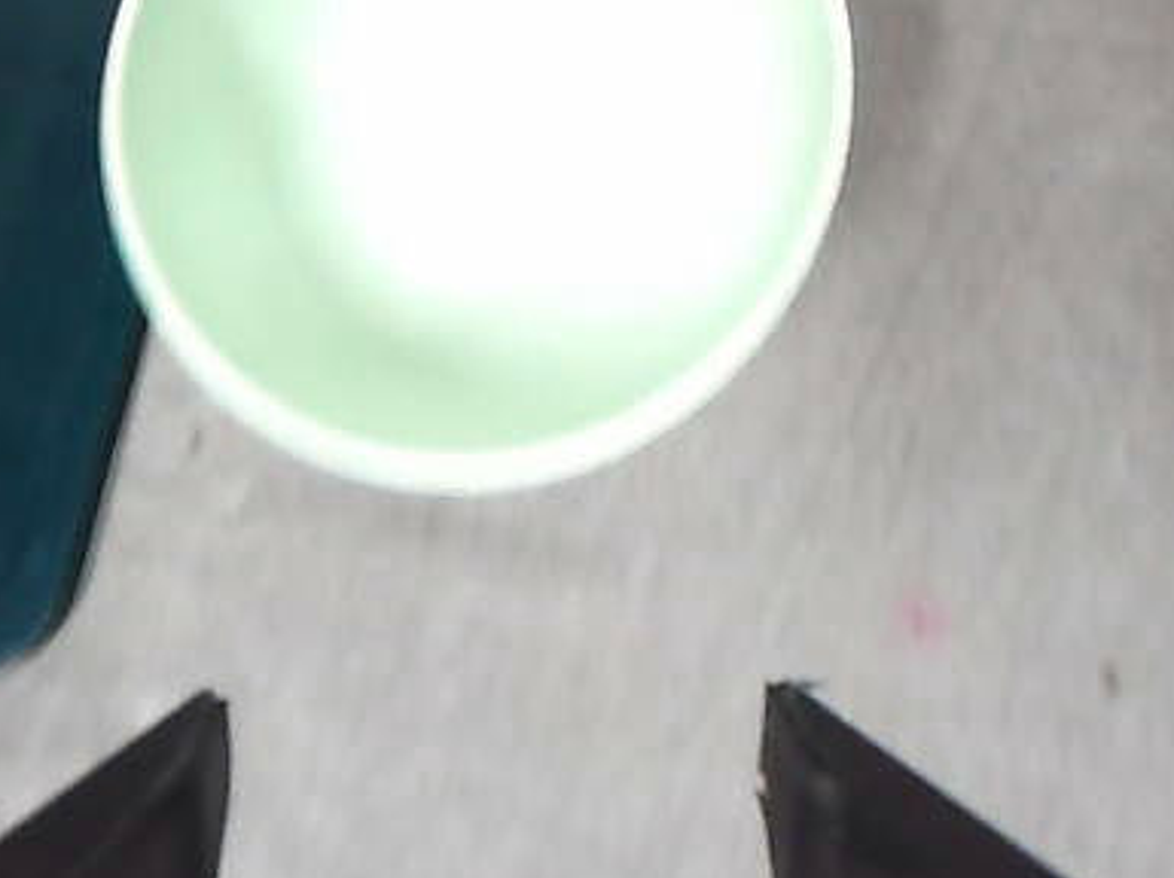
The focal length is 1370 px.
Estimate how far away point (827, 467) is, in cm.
28.5
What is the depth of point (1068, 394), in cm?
27.8
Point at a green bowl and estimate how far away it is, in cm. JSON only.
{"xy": [480, 56], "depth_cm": 30.4}
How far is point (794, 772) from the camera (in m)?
0.109
